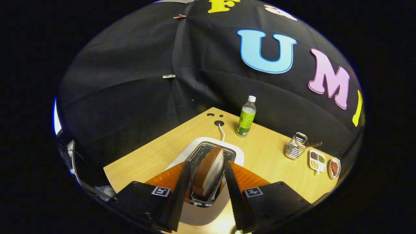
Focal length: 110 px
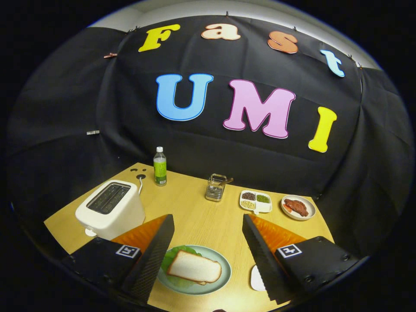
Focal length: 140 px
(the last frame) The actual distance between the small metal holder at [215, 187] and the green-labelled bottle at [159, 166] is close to 27.8 cm.
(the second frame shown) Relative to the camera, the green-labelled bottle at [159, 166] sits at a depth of 63.1 cm.
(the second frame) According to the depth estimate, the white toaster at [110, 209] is 25.6 cm from the camera.
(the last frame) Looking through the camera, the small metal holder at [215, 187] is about 59.0 cm away.
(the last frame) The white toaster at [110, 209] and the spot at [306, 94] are 96.5 cm apart.
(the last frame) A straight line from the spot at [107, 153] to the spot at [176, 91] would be 69.5 cm long.
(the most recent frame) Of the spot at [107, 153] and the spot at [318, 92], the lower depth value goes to the spot at [318, 92].
